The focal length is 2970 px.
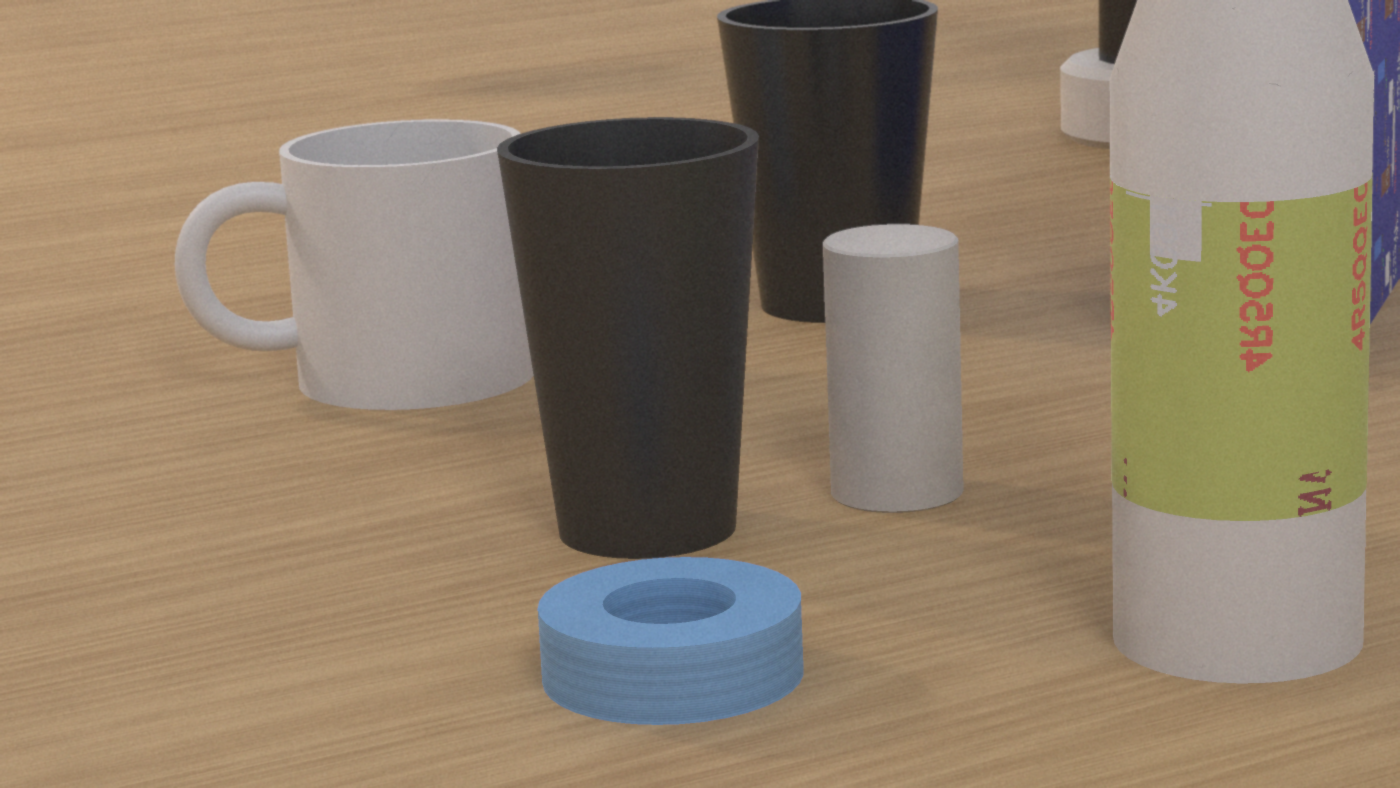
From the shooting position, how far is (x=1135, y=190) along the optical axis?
2.225 feet

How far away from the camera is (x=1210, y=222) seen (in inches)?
26.24

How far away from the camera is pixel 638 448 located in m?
0.79

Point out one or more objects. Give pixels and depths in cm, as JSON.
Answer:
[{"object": "mug", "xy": [382, 265], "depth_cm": 93.7}]

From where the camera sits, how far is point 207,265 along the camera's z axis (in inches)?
45.65

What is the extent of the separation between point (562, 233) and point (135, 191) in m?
0.58

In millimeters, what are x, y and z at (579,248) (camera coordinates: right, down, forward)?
(-31, -38, 770)

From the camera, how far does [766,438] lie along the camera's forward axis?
0.90 metres

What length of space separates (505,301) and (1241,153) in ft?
1.15

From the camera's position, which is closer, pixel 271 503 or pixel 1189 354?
pixel 1189 354

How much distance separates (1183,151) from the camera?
0.67m

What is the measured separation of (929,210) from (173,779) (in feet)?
1.95

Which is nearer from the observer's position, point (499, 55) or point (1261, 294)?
point (1261, 294)

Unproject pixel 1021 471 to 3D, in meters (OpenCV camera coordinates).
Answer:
(0.093, 0.022, 0.859)

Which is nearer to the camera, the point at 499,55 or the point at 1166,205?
the point at 1166,205

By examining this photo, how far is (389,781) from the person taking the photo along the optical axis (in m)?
0.66

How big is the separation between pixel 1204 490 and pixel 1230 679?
46mm

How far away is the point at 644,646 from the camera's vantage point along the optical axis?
68.2 centimetres
